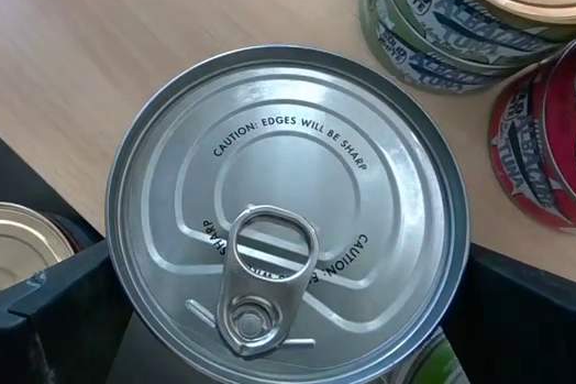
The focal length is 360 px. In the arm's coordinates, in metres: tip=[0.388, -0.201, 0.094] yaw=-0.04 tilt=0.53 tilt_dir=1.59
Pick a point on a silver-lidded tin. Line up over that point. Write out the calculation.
Silver-lidded tin: pixel (288, 203)
Where the gripper would land: (288, 247)
Gap right in the image ≈ -0.001 m
Gap up in the image ≈ 0.010 m
Image right, in the arm's axes = (cos(yaw), sin(yaw)) = (cos(-0.04), sin(-0.04)) = (0.999, -0.040)
Image up, in the arm's axes = (-sin(yaw), cos(yaw)) = (0.040, 0.999)
Move = gap right × image right + gap up × image up = -0.001 × (0.999, -0.040) + 0.010 × (0.040, 0.999) = (-0.001, 0.010) m
New position = tip + move = (0.388, -0.201) + (-0.001, 0.010) = (0.387, -0.191) m
Length of the move = √((-0.001)² + 0.010²) = 0.010 m
Lined up already (within 0.02 m)? 0.010 < 0.02, so yes
